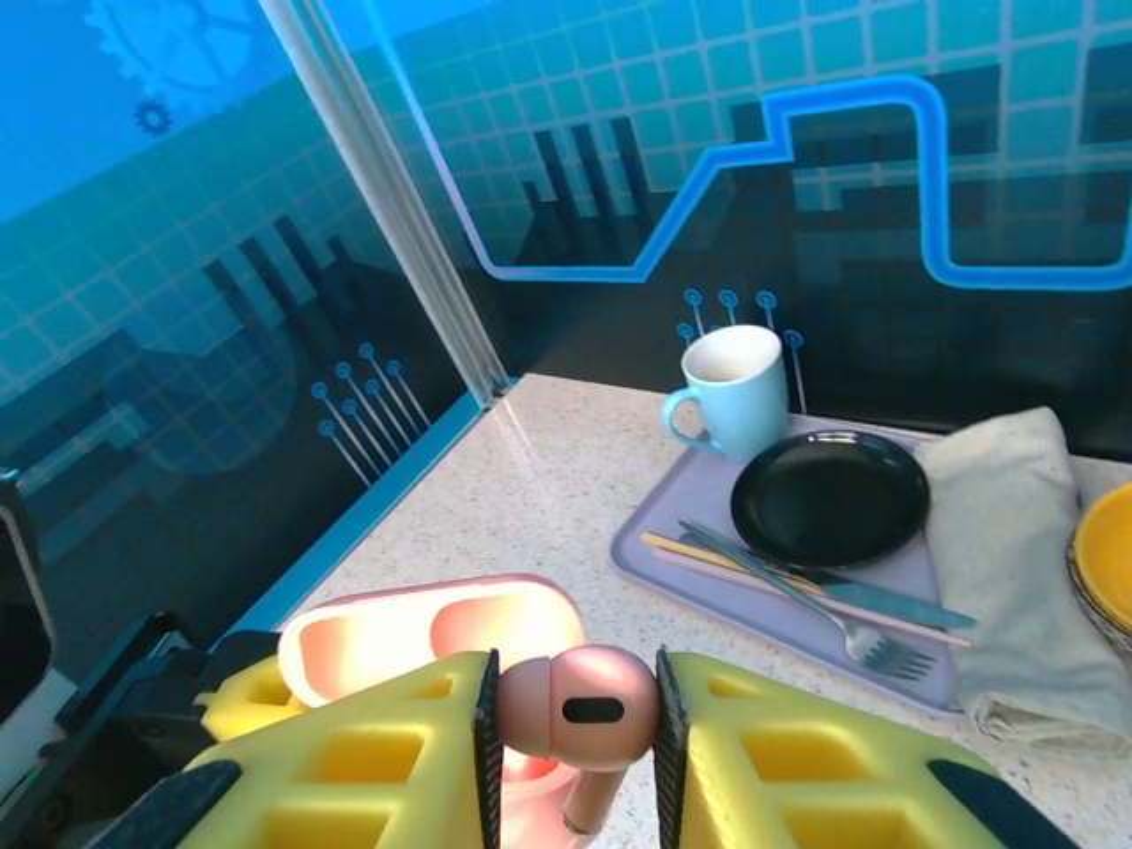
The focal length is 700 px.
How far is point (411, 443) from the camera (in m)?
0.877
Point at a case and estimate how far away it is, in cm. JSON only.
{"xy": [427, 642], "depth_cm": 13.1}
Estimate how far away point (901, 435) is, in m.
0.591
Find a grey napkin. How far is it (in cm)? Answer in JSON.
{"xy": [1009, 566], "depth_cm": 44.8}
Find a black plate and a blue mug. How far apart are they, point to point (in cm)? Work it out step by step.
Black plate: pixel (832, 497), depth ≈ 55.6 cm
Blue mug: pixel (733, 390), depth ≈ 56.6 cm
Difference in the image plane ≈ 11.7 cm
Depth difference = 56.6 - 55.6 = 1.0 cm
Total distance = √(difference in the image plane² + depth difference²) = √(11.7² + 1.0²) = 11.7 cm
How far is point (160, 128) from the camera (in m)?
0.614
